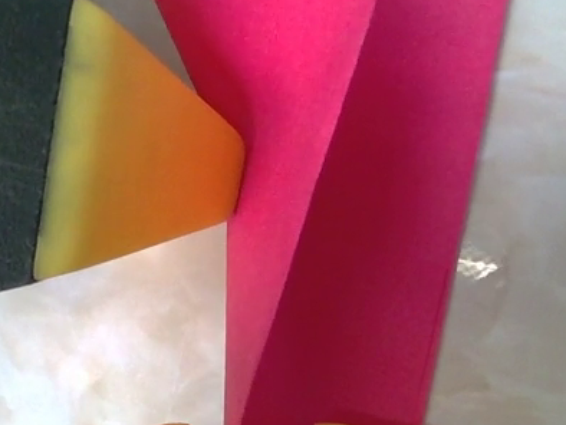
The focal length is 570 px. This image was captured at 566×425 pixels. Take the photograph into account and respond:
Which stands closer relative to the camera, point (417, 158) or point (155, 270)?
point (417, 158)

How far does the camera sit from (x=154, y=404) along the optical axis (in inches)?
4.44

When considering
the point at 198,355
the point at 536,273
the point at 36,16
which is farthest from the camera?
the point at 198,355

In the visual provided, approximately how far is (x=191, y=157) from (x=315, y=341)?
0.128 ft

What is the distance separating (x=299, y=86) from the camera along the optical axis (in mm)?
103

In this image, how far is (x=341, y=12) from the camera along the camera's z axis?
0.101 meters

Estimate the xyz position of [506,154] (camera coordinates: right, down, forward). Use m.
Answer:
(0.034, -0.009, 0.088)

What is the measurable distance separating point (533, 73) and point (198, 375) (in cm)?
7.8

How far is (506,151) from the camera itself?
0.088 metres

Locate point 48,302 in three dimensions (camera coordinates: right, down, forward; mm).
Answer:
(-55, 21, 128)

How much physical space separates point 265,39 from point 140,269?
53 mm

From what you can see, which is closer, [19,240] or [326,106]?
[19,240]

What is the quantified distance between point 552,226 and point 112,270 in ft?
0.278

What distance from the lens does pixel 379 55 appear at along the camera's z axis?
97 millimetres

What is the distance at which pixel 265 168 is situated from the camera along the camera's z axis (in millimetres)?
103

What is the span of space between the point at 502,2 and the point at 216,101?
0.171 ft

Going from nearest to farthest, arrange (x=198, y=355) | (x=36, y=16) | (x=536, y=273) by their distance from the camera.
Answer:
(x=36, y=16)
(x=536, y=273)
(x=198, y=355)

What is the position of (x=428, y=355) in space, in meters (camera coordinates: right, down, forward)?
(0.023, 0.023, 0.090)

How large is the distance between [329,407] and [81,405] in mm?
60

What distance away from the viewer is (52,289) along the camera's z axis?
0.419 ft

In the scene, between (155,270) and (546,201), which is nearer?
(546,201)

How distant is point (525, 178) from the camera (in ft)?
0.285

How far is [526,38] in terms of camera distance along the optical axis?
0.291 ft
